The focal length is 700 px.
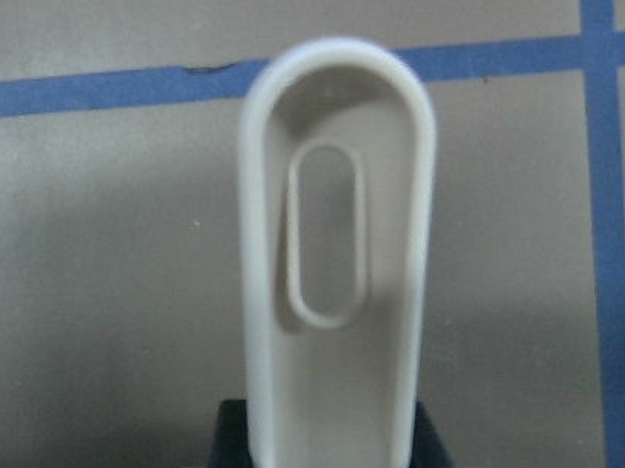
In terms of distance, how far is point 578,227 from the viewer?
210mm

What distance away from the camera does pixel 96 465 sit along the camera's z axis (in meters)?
0.20

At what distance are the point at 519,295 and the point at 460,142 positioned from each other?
0.157 ft

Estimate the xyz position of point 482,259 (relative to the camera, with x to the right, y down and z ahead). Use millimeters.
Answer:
(49, 7, 207)

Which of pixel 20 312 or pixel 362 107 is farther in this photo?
pixel 20 312

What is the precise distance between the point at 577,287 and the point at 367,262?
94 millimetres

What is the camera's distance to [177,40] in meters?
0.20

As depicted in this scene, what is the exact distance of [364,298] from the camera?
0.471 feet

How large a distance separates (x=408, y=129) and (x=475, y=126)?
0.08m

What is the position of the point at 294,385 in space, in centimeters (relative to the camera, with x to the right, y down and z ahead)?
(-0.4, 3.2, 14.5)

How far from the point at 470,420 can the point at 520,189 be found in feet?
0.23

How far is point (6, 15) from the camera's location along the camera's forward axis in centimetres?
20.0

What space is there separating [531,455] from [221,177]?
0.12m

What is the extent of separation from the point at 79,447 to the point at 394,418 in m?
0.10

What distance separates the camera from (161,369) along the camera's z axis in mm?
199

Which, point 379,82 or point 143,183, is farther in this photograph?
point 143,183

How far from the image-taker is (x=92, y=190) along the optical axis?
19.9 centimetres

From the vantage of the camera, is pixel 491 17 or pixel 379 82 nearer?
pixel 379 82

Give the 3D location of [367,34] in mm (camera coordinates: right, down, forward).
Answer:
(15, -57, 207)

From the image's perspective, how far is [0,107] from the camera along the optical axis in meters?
0.20

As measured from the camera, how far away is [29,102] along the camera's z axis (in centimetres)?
19.9
